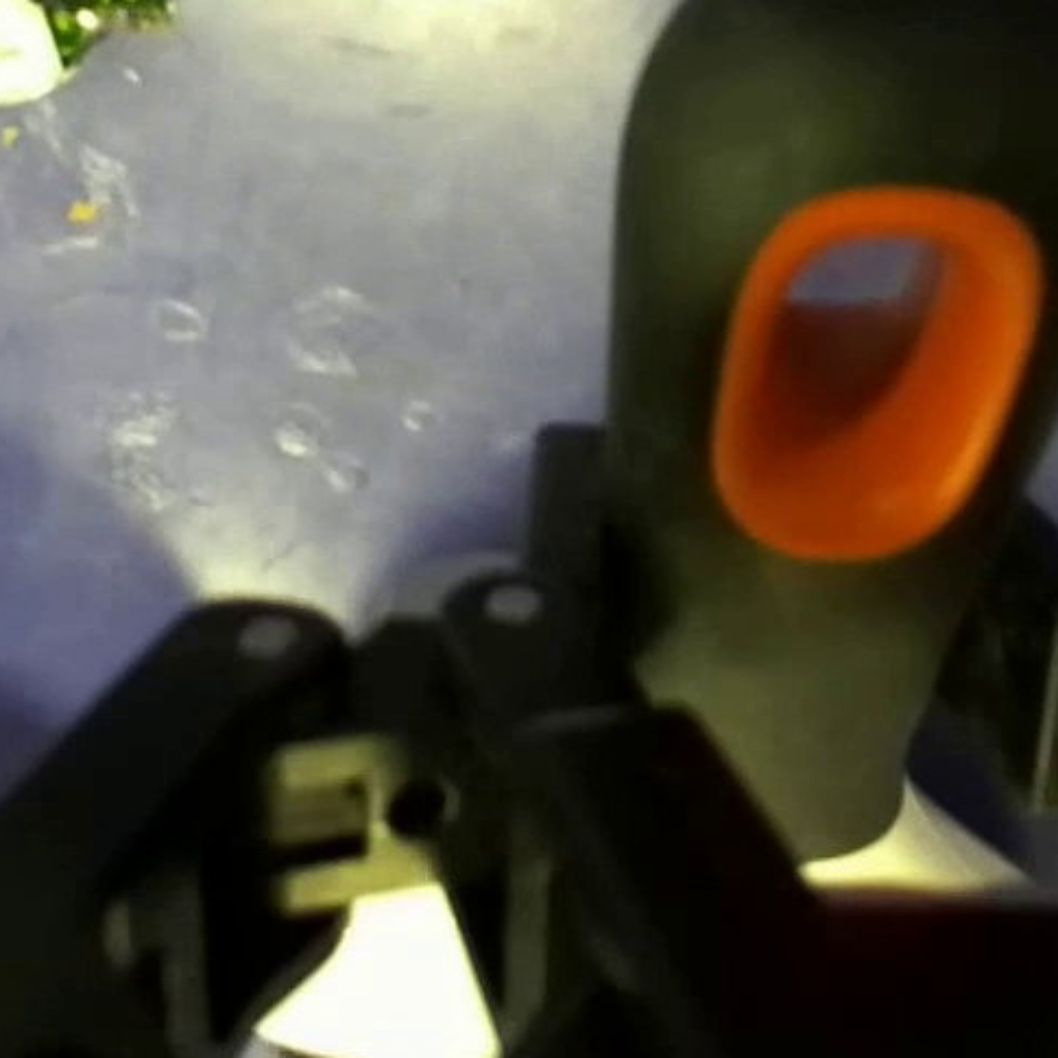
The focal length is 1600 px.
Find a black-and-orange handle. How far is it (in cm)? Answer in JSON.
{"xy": [904, 73], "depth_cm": 10.3}
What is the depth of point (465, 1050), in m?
0.321
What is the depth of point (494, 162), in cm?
22.0
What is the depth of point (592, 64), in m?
0.210
